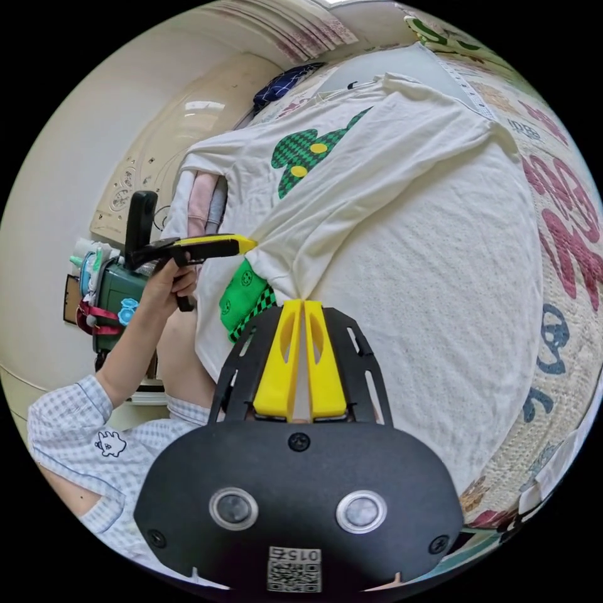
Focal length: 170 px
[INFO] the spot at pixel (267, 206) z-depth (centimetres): 40.0
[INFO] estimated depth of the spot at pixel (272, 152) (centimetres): 45.0
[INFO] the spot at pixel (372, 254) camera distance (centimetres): 21.4
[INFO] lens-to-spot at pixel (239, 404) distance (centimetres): 6.0
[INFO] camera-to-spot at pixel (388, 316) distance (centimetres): 18.9
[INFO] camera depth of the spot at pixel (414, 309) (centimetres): 17.2
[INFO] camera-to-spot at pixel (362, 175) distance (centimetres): 21.3
